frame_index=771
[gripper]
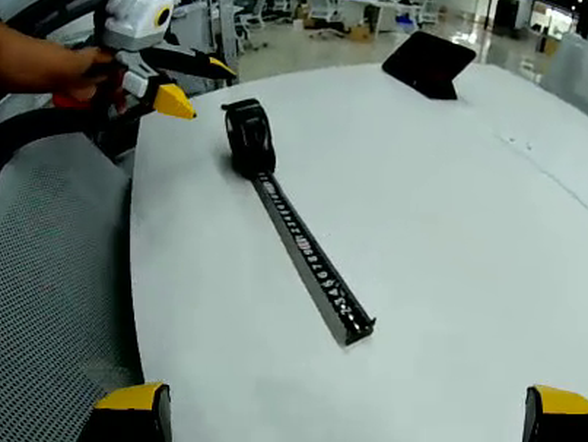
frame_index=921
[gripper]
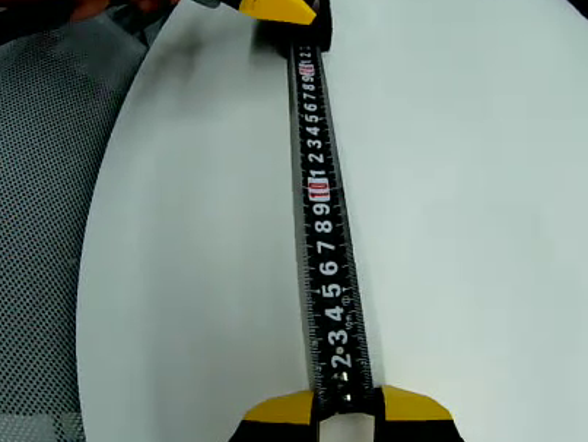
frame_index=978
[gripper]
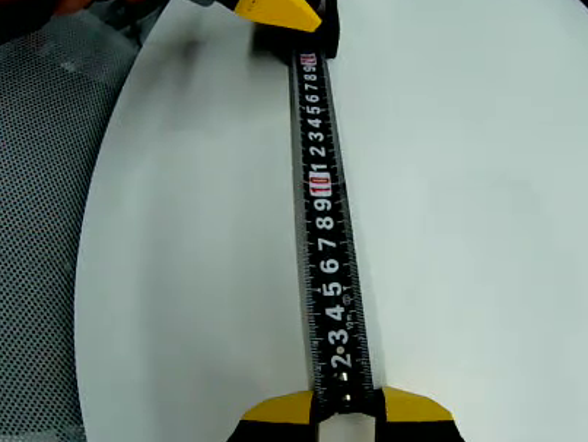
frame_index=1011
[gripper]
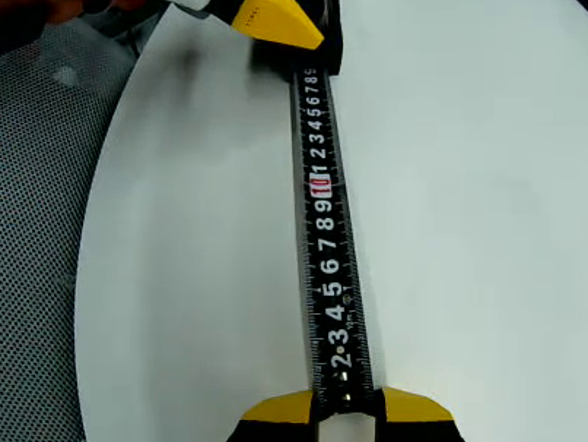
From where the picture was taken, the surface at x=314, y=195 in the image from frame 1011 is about 5.5 in away.
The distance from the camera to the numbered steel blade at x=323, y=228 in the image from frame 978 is 5.1 in.
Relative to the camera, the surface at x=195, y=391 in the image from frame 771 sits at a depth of 7.9 in.
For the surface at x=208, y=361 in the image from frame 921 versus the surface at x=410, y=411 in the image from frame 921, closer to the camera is the surface at x=410, y=411 in the image from frame 921.
